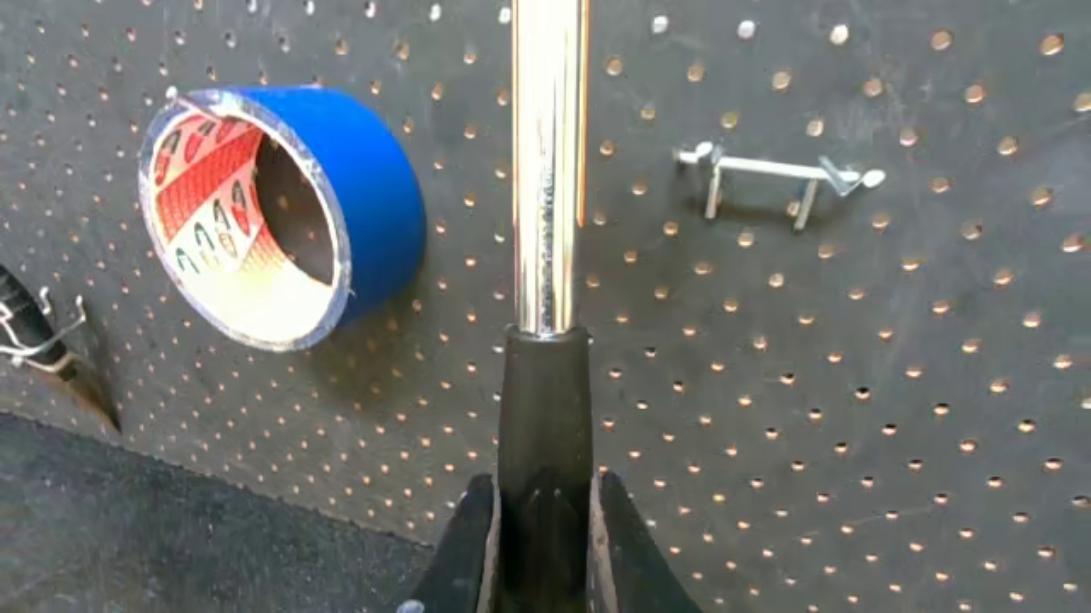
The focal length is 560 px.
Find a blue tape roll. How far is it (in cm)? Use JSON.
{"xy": [316, 121], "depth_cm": 19.1}
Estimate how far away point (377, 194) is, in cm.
20.3
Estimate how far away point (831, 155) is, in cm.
17.2
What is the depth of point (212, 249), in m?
0.233
